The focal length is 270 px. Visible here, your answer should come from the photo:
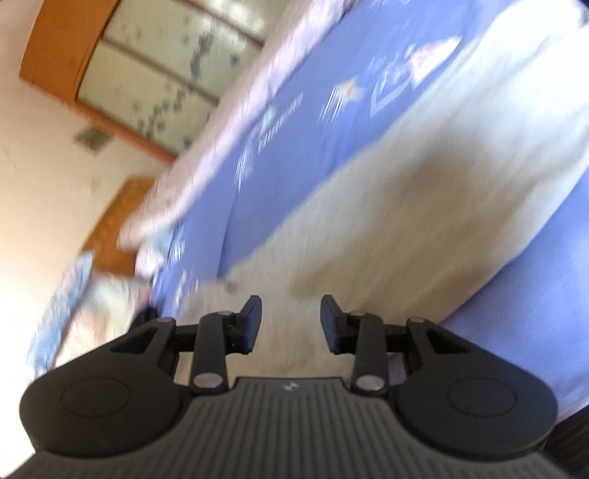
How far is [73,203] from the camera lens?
1461 mm

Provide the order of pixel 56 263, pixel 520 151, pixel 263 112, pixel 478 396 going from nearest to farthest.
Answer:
pixel 478 396 < pixel 520 151 < pixel 263 112 < pixel 56 263

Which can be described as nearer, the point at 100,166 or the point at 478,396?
the point at 478,396

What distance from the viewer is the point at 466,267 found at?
0.135 m

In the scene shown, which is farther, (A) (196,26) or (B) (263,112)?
(A) (196,26)

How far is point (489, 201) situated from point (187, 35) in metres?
2.409

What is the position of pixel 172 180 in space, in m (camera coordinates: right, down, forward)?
(-0.718, -0.360, 1.518)

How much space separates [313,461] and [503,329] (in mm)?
123

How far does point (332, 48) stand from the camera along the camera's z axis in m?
0.585

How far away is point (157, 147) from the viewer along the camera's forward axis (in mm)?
2244

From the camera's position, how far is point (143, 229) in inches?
50.73

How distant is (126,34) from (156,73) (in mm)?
515

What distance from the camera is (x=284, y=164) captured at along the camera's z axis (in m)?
0.459

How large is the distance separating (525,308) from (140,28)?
2.661 m

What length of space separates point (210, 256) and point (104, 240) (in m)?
1.261

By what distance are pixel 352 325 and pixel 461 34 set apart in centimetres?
34.3

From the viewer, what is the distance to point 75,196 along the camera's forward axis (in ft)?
4.912

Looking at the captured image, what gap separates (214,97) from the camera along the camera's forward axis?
6.683 ft

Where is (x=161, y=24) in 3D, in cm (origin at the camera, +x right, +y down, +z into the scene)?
(-106.5, -175.0, 152.9)

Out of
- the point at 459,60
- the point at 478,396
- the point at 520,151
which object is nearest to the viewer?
the point at 478,396

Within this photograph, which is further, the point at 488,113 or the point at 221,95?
the point at 221,95

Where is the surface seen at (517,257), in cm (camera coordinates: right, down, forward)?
(12.1, 0.9, 11.1)

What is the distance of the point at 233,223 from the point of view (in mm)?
547
